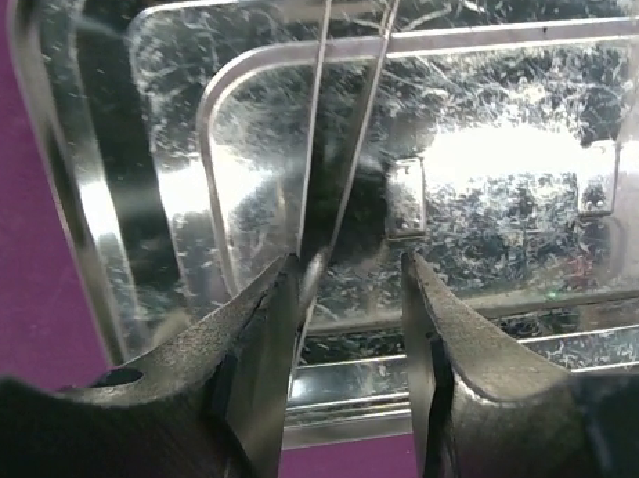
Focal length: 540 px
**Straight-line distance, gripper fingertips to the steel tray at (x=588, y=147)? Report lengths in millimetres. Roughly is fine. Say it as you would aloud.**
Seventy-eight millimetres.

